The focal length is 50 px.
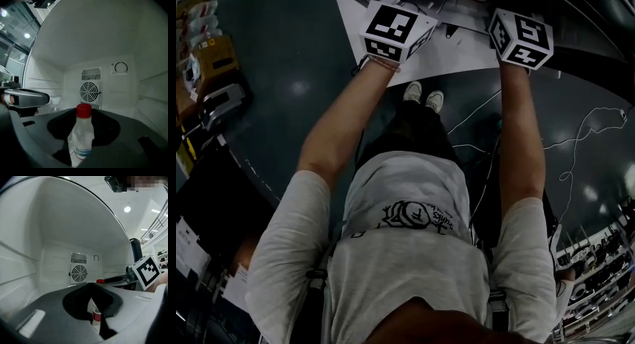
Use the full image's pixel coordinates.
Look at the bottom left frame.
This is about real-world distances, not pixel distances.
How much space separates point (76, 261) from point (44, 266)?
14.2cm

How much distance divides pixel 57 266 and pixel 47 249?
82 mm

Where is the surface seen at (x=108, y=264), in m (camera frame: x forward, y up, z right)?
(0.296, -0.032, 0.156)

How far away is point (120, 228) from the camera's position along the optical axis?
113 mm

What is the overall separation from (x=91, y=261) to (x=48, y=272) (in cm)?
22.5

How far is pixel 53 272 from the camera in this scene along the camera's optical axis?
18.5 centimetres

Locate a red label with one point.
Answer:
[96, 316]

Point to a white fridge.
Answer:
(23, 241)

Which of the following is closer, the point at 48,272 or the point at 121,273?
the point at 48,272

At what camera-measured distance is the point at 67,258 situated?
0.733ft

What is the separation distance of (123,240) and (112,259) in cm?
13.3

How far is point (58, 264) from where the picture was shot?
0.20m

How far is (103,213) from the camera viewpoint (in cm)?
7.9

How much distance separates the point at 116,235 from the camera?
14.8cm

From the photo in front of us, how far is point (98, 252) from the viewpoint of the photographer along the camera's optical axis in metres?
0.33

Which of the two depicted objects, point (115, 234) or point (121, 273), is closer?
point (115, 234)

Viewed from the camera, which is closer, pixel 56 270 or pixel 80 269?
pixel 56 270

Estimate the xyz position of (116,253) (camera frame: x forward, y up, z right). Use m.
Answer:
(0.254, 0.038, 0.191)

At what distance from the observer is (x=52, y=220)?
9.3 cm
